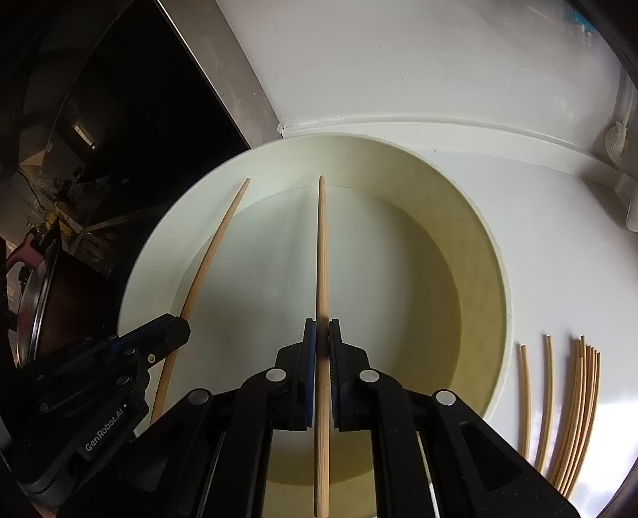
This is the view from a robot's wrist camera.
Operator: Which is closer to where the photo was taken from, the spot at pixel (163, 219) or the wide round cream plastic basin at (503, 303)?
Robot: the wide round cream plastic basin at (503, 303)
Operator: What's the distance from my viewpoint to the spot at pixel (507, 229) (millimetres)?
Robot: about 183 mm
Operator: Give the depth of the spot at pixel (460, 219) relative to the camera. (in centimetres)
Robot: about 13.0 cm
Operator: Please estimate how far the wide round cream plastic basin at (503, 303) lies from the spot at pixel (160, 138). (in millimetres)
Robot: about 350 mm
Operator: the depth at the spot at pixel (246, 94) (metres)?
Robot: about 0.206 m
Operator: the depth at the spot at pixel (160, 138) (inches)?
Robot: about 8.4 in
